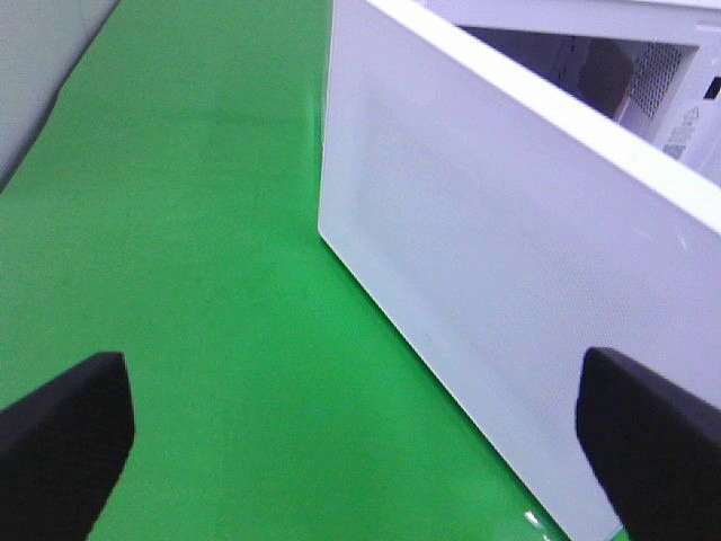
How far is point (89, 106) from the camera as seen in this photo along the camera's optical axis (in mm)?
699

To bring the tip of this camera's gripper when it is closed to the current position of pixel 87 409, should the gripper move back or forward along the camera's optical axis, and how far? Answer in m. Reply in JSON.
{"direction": "back", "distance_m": 0.019}

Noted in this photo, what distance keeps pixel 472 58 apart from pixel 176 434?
1.054 ft

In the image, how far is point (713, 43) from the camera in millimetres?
474

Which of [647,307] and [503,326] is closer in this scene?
[647,307]

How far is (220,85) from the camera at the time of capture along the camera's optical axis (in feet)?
2.484

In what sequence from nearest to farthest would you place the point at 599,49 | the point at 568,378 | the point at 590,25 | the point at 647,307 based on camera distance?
1. the point at 647,307
2. the point at 568,378
3. the point at 590,25
4. the point at 599,49

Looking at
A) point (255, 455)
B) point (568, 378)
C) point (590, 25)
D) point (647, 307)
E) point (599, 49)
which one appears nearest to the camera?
point (647, 307)

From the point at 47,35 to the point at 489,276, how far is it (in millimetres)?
654

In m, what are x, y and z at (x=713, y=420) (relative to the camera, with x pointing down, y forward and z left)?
(0.028, 0.089, -0.057)

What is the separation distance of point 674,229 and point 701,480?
0.184m

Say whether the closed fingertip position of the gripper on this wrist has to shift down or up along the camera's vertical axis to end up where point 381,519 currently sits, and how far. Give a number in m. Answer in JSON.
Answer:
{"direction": "down", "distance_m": 0.146}

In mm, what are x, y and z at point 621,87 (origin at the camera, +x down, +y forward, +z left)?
(-161, 570, -267)

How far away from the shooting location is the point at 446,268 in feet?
1.273

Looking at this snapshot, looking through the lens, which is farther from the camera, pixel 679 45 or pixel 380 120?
pixel 679 45

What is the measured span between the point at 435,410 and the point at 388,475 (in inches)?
2.46

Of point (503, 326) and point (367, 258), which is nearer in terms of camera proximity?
point (503, 326)

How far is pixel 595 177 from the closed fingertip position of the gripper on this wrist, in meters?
0.197

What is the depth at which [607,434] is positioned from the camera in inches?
4.34

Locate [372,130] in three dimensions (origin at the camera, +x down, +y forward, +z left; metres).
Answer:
(-0.087, 0.417, -0.010)

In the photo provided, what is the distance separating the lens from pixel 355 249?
0.494m

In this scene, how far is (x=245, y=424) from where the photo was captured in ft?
1.336

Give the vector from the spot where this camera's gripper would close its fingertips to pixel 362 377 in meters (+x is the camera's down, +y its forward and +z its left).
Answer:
(0.072, 0.320, -0.003)

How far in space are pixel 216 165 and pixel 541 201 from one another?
0.423 meters

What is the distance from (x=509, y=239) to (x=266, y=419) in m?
0.221

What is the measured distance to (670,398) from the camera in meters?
0.096

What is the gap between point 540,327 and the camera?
32.8 cm
